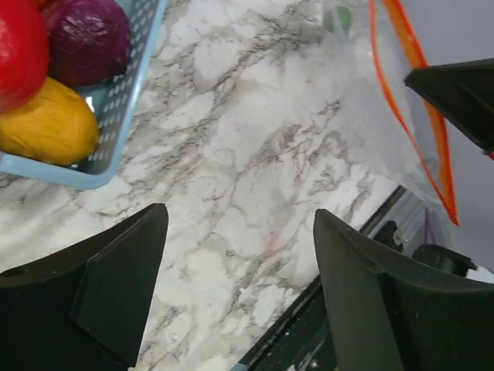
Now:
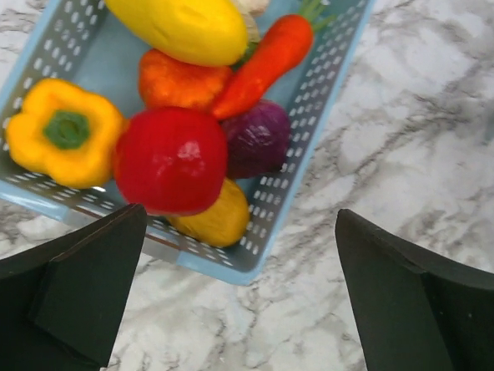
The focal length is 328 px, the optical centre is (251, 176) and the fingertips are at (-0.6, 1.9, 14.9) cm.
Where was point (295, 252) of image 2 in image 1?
[164, 174]
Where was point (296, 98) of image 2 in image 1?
[136, 4]
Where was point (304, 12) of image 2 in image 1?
out of view
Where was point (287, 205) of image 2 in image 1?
[134, 100]
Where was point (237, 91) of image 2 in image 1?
out of view
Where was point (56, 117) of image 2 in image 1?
out of view
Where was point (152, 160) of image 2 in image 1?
out of view
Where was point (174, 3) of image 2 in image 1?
out of view
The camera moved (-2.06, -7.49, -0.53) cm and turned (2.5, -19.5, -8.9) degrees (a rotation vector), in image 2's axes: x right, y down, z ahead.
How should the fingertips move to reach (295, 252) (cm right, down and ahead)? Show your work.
Match in image 1: (164, 174)
Lens distortion: small
With the camera's turn undone = (164, 174) rotated by (-2.5, 19.5, 8.9) degrees = (277, 184)
Disparity in y = 184 - 252 = -68 px
Pixels from centre = 184 - 176 = 8 px
Depth = (focal length × move down - pixels from centre × move ahead) / disparity = (328 × (-7.49) - 8 × (-0.53)) / (-68) = (-2456.72 - (-4.24)) / (-68) = -2452.48 / (-68) = 36.1 cm
Right of the camera = (x - centre x) × depth / focal length = (295 - 251) × 36.1 / 328 = 4.8 cm
Down from the camera = (y - centre y) × depth / focal length = (252 - 176) × 36.1 / 328 = 8.4 cm
From the fingertips = (right, down, depth) - fingertips = (4.8, 8.4, 36.1) - (-0.6, 1.9, 14.9) = (5.4, 6.5, 21.2) cm
If I closed now, would that point be between the fingertips? no
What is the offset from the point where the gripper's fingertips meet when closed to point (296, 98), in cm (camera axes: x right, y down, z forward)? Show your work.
Match in image 1: (136, 4)
Lens distortion: small
With the camera's turn undone = (136, 4) rotated by (-2.5, 19.5, 8.9) degrees = (277, 23)
Disparity in y = 23 - 98 = -75 px
Pixels from centre = 23 - 176 = -153 px
Depth = (focal length × move down - pixels from centre × move ahead) / disparity = (328 × (-7.49) - (-153) × (-0.53)) / (-75) = (-2456.72 - 81.09) / (-75) = -2537.81 / (-75) = 33.8 cm
Right of the camera = (x - centre x) × depth / focal length = (296 - 251) × 33.8 / 328 = 4.6 cm
Down from the camera = (y - centre y) × depth / focal length = (98 - 176) × 33.8 / 328 = -8.0 cm
From the fingertips = (right, down, depth) - fingertips = (4.6, -8.0, 33.8) - (-0.6, 1.9, 14.9) = (5.2, -9.9, 18.9) cm
If I closed now, would that point be between the fingertips? no
